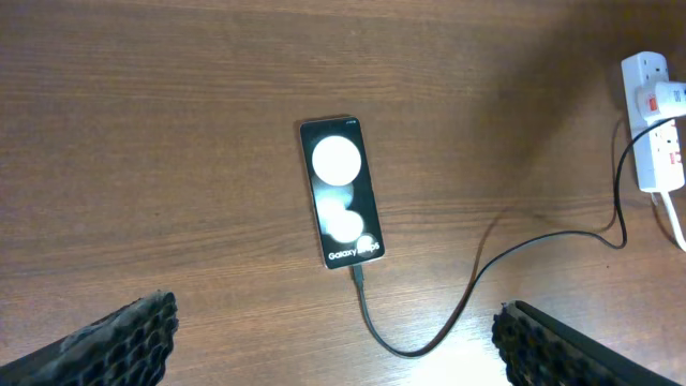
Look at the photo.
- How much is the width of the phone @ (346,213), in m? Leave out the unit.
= 0.070
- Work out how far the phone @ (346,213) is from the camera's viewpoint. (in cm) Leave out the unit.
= 39.5
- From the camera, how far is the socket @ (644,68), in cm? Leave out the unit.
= 50.5
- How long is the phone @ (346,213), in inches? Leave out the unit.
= 6.5
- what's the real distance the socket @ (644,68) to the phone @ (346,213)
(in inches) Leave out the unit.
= 19.6
